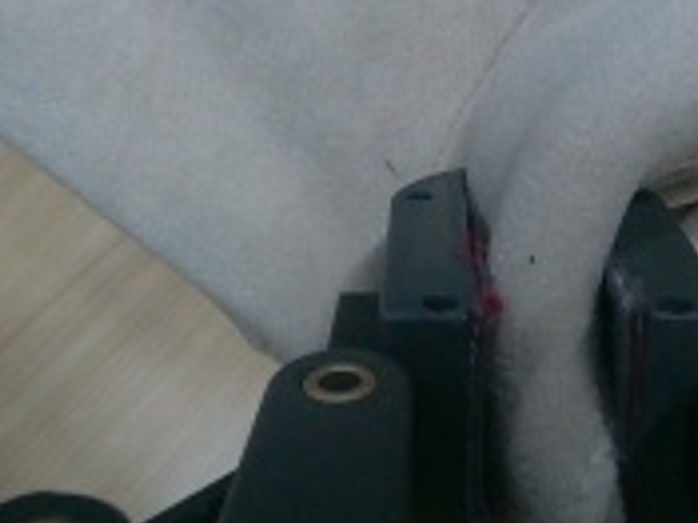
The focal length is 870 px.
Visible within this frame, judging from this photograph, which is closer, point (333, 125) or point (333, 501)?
point (333, 501)

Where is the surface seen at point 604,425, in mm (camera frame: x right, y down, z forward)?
(25, 16, 84)

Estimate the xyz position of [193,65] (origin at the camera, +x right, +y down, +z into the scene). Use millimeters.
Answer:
(-26, -33, 148)

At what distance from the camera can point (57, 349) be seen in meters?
0.253

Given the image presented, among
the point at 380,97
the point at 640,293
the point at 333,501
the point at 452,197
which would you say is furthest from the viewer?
the point at 380,97

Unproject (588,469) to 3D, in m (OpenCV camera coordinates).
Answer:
(0.023, 0.020, 0.083)

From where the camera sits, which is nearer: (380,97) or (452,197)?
(452,197)

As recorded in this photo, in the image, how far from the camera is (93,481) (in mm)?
231

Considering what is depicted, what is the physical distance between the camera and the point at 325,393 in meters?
0.074

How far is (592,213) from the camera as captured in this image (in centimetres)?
9.0

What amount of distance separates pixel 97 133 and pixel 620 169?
93 millimetres

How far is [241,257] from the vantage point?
142 mm

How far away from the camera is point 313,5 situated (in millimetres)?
145

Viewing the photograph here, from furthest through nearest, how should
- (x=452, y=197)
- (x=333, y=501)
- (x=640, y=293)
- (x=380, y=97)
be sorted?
(x=380, y=97) > (x=452, y=197) > (x=640, y=293) > (x=333, y=501)

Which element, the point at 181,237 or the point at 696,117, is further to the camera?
the point at 181,237

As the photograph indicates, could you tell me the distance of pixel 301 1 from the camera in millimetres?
145

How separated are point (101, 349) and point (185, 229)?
0.380 ft

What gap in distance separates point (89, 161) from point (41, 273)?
12.7cm

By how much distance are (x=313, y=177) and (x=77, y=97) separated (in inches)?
1.71

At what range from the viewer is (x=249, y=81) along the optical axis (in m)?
0.146

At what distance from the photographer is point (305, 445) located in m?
0.066

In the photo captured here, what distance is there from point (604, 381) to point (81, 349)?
193 millimetres
